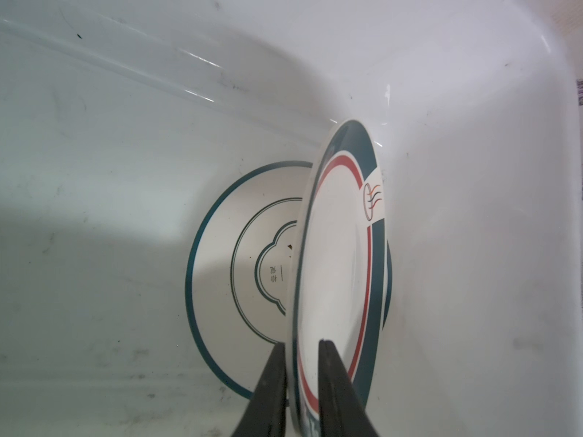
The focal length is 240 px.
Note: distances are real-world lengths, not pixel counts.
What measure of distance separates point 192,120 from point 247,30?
75 mm

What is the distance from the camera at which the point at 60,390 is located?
0.16m

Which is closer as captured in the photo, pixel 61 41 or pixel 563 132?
pixel 563 132

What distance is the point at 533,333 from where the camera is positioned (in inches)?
5.25

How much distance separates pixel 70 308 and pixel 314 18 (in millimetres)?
235

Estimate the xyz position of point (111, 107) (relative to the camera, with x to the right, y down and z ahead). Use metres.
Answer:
(-0.128, -0.074, 0.183)

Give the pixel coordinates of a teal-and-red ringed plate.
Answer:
(339,246)

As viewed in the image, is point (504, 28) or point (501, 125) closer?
point (504, 28)

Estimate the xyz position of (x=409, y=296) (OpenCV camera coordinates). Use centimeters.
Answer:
(10.6, 6.5, 21.3)

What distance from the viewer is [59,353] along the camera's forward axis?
162mm

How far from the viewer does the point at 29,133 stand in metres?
0.17

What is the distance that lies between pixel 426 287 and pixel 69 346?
256mm

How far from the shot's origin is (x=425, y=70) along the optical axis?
0.18 metres

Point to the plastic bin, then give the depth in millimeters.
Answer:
[453,170], 197 millimeters

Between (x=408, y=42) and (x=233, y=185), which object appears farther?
(x=233, y=185)

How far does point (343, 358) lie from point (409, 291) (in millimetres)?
108

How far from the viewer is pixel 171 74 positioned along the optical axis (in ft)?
0.64

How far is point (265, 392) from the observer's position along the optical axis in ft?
0.23

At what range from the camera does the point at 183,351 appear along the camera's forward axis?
0.18 metres
